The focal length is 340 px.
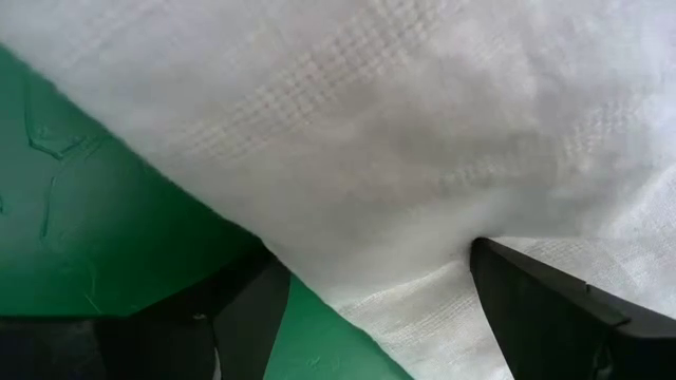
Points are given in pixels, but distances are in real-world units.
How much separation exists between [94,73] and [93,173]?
1.07 inches

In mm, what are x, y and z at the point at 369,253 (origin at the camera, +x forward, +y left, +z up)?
(95, -8, -17)

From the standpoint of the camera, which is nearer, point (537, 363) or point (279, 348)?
point (537, 363)

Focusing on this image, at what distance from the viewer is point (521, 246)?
114 mm

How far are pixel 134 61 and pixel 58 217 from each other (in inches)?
1.70

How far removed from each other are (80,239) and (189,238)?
0.024m

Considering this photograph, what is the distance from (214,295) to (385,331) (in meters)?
0.063

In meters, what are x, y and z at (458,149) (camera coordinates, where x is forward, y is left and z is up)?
(0.089, -0.031, 0.012)

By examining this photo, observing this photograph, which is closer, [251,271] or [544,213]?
[251,271]

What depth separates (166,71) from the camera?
6.8 centimetres

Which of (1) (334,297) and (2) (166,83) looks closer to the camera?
(2) (166,83)

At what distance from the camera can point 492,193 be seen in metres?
0.100

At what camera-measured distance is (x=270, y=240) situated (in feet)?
0.296

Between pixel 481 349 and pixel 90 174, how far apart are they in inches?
5.15

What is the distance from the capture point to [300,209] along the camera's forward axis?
0.085 m

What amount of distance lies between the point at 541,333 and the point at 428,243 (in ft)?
0.118

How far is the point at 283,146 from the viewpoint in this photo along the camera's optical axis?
78 mm

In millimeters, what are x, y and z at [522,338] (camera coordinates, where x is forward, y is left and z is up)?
(79, -42, -34)

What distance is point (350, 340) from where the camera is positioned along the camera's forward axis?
0.373 ft

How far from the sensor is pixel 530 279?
7.6cm

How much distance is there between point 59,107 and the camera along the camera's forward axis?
0.081 metres
